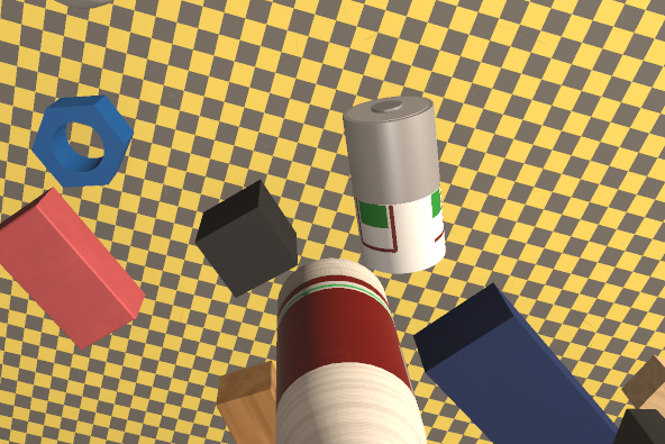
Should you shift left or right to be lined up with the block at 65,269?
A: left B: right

A

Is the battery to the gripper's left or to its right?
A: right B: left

A

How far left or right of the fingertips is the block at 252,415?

1.0 centimeters left

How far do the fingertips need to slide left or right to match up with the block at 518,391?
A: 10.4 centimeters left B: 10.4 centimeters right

B

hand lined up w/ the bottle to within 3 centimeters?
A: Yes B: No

B

